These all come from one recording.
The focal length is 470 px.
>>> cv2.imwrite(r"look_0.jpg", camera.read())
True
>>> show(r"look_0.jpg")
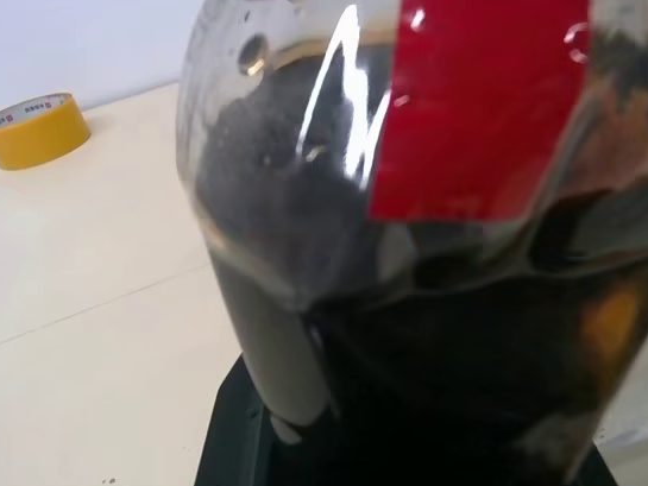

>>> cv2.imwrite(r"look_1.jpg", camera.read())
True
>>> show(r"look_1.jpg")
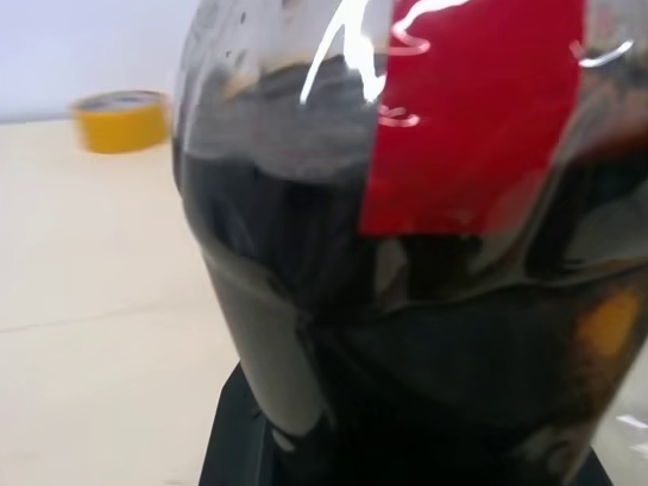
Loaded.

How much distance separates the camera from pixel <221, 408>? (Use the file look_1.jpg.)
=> about 7 cm
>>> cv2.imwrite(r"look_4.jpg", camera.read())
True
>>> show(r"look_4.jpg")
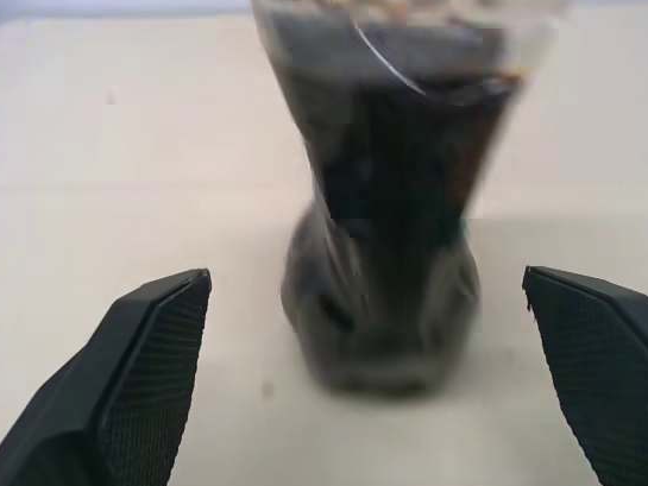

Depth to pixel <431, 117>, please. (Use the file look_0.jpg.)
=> about 9 cm
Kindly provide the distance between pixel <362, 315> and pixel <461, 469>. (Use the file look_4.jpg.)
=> about 4 cm
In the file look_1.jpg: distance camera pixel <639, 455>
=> about 17 cm
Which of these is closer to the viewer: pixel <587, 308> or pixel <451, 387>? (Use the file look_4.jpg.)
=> pixel <587, 308>
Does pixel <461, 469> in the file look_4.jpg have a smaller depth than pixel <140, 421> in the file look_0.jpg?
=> yes
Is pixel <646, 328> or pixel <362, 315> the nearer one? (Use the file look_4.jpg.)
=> pixel <646, 328>
